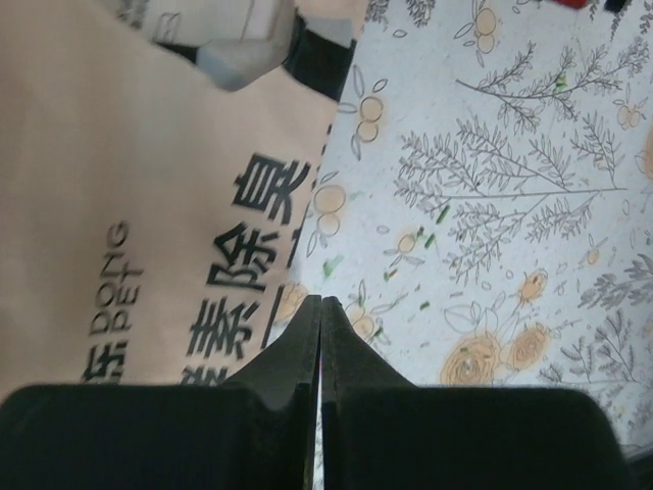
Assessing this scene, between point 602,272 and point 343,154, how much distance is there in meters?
0.189

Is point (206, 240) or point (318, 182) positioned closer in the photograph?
point (206, 240)

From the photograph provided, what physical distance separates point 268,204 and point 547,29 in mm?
145

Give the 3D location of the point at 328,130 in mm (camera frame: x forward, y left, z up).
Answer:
(150, -1, 39)

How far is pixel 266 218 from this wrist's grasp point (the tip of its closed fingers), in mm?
35

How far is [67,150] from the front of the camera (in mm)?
103

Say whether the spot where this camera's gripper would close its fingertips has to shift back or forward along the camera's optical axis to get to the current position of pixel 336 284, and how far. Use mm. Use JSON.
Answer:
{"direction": "forward", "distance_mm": 30}

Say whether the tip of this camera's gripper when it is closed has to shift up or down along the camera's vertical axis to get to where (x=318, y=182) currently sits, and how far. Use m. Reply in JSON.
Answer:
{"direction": "up", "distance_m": 0.044}

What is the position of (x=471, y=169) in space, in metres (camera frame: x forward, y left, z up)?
(0.192, -0.064, 0.033)

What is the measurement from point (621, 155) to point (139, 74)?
0.239m

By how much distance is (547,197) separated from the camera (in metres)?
0.218

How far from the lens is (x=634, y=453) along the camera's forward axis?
0.346m

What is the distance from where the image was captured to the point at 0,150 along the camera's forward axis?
93 millimetres

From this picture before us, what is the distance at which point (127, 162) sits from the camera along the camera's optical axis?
4.59 inches

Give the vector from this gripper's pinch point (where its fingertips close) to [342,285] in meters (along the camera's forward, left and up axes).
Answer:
(0.031, -0.008, 0.004)

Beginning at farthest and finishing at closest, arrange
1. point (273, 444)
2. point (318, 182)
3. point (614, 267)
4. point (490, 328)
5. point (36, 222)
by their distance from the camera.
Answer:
point (614, 267) > point (490, 328) > point (318, 182) > point (36, 222) > point (273, 444)

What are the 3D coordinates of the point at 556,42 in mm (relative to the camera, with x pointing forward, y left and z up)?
(192, -101, 89)

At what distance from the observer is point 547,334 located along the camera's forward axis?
25.1cm

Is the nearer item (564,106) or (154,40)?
(154,40)

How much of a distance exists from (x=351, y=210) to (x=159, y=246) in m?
0.074

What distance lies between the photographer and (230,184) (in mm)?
136

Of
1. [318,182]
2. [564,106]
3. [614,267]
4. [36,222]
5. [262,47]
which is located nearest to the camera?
[36,222]

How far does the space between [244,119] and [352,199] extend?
5.6cm

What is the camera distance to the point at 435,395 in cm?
3.3

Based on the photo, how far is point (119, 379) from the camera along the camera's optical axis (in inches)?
5.17

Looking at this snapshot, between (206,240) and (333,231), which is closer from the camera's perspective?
(206,240)

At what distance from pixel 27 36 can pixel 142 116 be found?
0.096 ft
